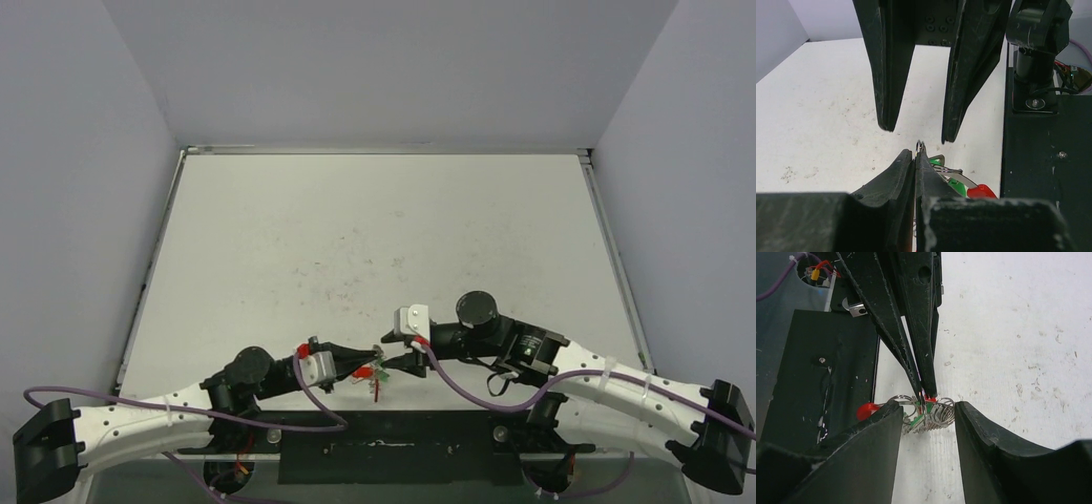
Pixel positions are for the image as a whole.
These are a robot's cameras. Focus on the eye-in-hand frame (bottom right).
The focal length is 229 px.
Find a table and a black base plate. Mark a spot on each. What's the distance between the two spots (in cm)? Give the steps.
Table: pixel (1053, 357), depth ≈ 39.8 cm
Black base plate: pixel (816, 383), depth ≈ 32.3 cm
Difference in the image plane ≈ 38.0 cm
Depth difference = 39.8 - 32.3 = 7.5 cm
Distance = √(difference in the image plane² + depth difference²) = √(38.0² + 7.5²) = 38.7 cm
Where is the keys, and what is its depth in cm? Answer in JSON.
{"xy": [918, 419], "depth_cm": 17.5}
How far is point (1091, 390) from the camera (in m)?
0.383
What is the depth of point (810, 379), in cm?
32.4
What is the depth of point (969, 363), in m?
0.370
